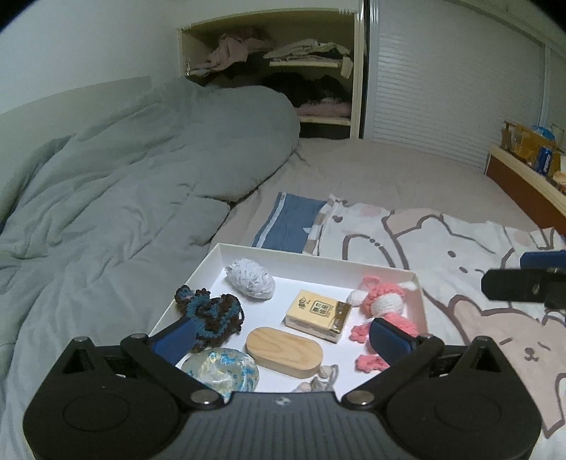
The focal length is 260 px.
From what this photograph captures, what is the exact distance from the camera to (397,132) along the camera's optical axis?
3.189ft

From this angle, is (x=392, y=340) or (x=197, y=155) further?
(x=197, y=155)

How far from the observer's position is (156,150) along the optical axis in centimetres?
58.1

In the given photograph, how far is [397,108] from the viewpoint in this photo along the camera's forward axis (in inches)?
35.81

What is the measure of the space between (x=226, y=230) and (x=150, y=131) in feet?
1.247

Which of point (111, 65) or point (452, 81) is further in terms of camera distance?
point (452, 81)

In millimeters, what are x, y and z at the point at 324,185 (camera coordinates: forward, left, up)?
(694, -112, 200)

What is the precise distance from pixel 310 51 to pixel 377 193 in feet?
2.415

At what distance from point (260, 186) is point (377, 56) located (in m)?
0.782

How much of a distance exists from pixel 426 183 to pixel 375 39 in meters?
0.655

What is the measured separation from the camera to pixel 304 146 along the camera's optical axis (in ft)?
3.146

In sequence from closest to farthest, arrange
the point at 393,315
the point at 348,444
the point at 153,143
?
the point at 348,444, the point at 393,315, the point at 153,143

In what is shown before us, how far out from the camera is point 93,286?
27.0 cm

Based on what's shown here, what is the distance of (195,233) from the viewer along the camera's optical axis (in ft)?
1.425

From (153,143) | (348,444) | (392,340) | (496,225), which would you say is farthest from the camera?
(153,143)

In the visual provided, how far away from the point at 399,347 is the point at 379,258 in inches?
14.28

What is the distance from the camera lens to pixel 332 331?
29.9cm

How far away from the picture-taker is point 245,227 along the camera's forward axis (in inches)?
21.16

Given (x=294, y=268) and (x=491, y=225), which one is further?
(x=491, y=225)

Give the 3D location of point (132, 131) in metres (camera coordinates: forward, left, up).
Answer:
(0.550, 0.393, 0.333)

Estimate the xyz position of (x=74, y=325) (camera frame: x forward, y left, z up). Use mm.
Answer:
(223, 237, -75)

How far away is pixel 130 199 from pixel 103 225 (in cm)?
6.3

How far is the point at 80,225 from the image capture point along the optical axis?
355 millimetres
